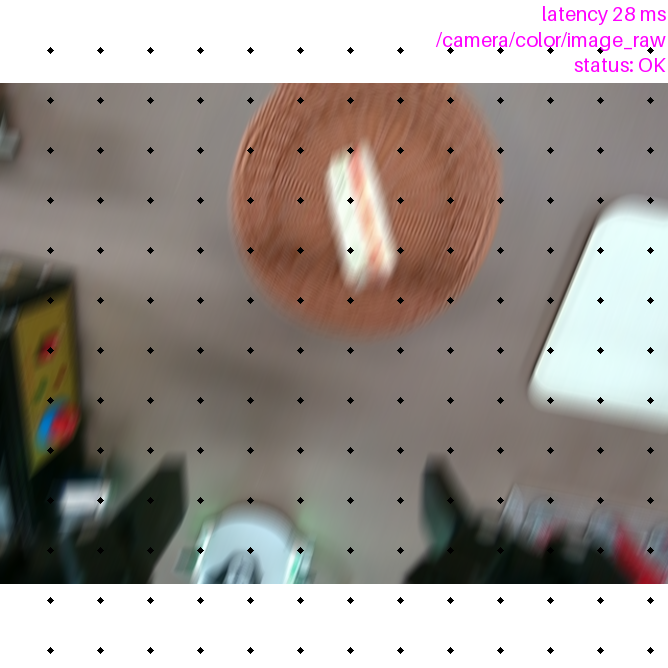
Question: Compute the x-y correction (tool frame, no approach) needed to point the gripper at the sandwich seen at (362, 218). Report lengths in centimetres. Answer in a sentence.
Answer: Go 4.0cm to the right and 13.2cm up.

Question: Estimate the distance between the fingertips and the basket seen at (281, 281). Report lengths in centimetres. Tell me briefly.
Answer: Approximately 36.4cm.

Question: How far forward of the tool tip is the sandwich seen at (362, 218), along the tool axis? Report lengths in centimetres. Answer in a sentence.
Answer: I'd say 27.6cm.

